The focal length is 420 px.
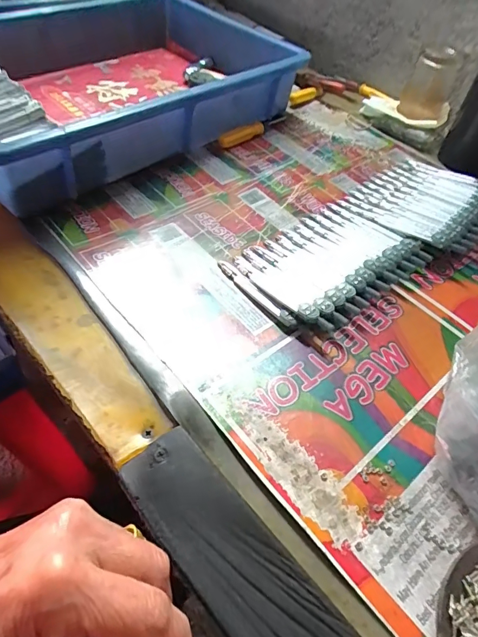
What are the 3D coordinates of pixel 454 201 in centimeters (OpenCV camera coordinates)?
(23.4, -12.7, 45.8)

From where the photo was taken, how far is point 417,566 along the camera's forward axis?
24.8 cm

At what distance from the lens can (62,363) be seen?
0.993 feet

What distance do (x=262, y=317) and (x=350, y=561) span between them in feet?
0.615

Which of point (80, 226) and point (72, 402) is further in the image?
point (80, 226)

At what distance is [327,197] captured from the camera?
0.470 m

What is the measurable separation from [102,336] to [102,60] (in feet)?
1.471

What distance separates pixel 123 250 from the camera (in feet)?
1.250

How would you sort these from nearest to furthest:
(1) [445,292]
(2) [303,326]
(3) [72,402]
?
(3) [72,402]
(2) [303,326]
(1) [445,292]

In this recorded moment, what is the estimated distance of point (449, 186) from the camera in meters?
0.480

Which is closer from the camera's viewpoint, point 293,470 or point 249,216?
point 293,470

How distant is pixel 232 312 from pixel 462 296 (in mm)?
221

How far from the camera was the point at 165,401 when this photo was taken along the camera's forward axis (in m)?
0.293

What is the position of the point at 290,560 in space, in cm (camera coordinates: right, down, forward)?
(2.9, 13.4, 23.3)

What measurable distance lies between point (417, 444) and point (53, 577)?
245 millimetres

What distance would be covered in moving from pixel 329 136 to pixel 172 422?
0.453 metres

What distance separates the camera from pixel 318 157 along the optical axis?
529 mm

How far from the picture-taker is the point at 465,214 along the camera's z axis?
439mm

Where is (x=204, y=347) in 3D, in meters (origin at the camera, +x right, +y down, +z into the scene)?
(-0.027, 0.022, 0.325)

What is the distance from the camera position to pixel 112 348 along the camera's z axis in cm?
31.8

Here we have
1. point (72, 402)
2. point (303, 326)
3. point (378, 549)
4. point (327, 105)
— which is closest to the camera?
point (378, 549)

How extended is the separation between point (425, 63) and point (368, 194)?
8.61 inches
